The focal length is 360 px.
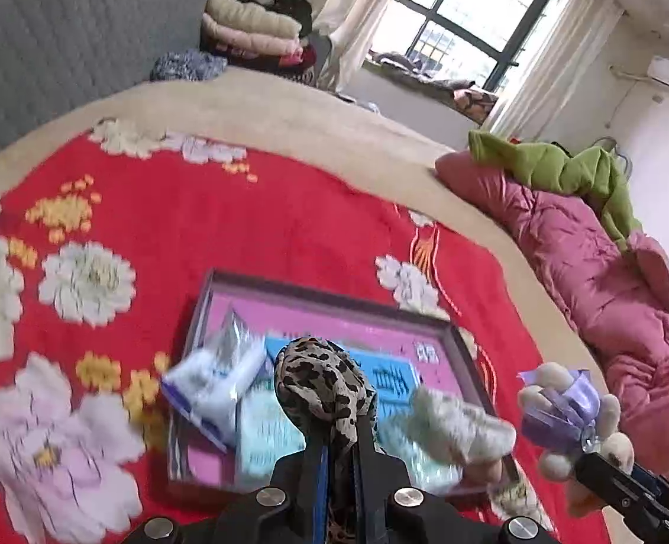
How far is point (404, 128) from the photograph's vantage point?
1.64 metres

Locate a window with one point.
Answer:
[468, 25]

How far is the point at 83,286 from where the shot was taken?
29.0 centimetres

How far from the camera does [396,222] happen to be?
64.2 centimetres

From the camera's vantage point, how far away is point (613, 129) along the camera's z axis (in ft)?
8.22

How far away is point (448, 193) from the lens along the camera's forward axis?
1.06m

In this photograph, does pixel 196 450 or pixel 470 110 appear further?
pixel 470 110

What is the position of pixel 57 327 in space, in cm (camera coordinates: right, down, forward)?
(-23.8, 3.6, 24.5)

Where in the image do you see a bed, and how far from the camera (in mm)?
(209, 209), 470 mm

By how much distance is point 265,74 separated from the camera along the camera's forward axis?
4.917 feet

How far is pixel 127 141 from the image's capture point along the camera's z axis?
20.22 inches

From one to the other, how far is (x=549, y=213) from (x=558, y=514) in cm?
86.1

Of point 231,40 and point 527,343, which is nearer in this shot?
point 527,343

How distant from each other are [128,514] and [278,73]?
6.079 feet

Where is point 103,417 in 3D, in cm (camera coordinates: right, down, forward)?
(-17.2, 9.9, 21.5)

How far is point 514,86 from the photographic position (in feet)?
8.26

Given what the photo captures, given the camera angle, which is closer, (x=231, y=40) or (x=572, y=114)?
(x=231, y=40)

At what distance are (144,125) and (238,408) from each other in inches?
23.67

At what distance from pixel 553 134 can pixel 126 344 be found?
352.6cm
